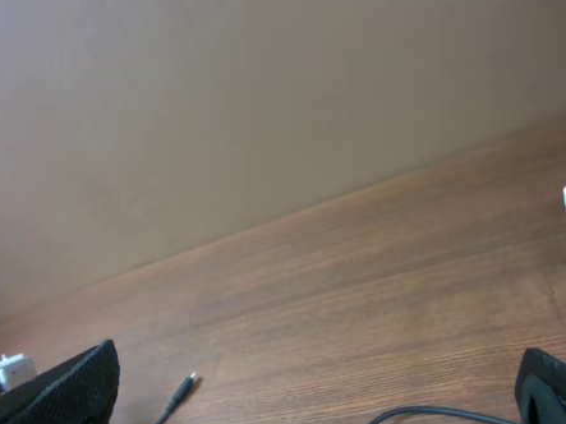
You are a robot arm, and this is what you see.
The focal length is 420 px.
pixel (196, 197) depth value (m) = 0.69
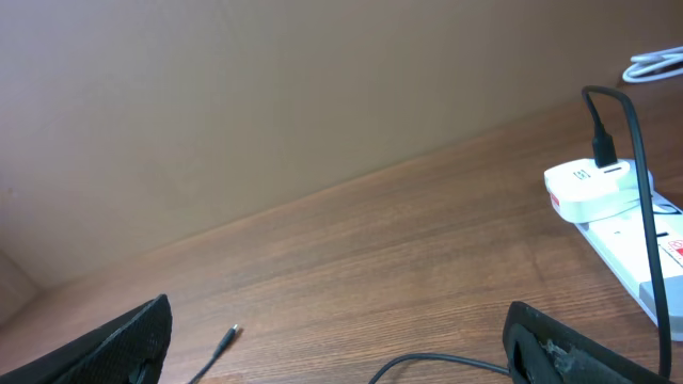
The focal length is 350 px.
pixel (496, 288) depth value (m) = 0.30
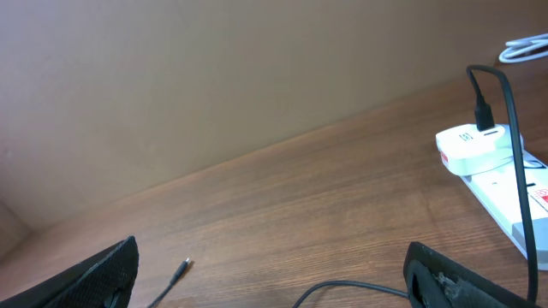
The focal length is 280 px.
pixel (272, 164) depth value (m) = 0.57
